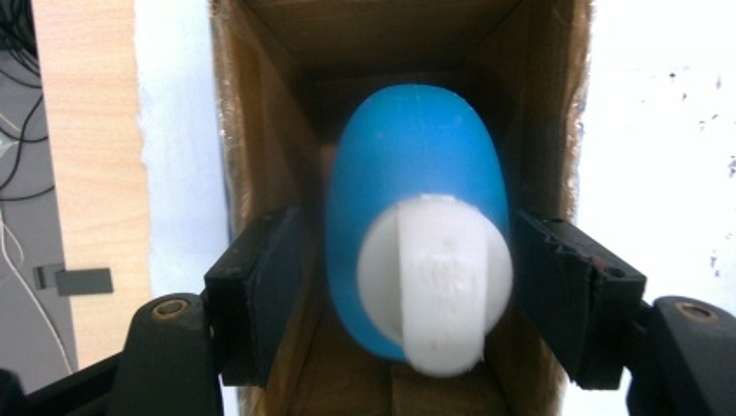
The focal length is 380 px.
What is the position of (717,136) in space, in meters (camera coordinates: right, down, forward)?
(0.242, -0.050, 0.260)

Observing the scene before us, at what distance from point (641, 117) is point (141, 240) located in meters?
0.384

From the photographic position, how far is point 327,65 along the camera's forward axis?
20.1 cm

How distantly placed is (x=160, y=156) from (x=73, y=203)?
91 mm

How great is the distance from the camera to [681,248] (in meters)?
0.270

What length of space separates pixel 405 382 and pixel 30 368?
4.543 feet

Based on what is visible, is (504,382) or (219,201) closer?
(504,382)

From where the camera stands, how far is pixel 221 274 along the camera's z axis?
6.8cm

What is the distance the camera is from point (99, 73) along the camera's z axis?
0.935 ft

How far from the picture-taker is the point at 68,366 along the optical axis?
41.70 inches

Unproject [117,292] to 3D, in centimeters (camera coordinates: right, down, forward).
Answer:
(-20.6, 6.9, 30.7)

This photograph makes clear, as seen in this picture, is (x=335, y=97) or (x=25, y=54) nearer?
(x=335, y=97)

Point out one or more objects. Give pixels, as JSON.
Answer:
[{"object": "white cap", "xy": [434, 281]}, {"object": "blue bottle", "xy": [417, 174]}]

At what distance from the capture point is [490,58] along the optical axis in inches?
6.41

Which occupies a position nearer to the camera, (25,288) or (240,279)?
(240,279)

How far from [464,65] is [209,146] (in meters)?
0.187

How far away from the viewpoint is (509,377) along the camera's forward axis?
0.145 metres

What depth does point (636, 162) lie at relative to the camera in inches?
10.35
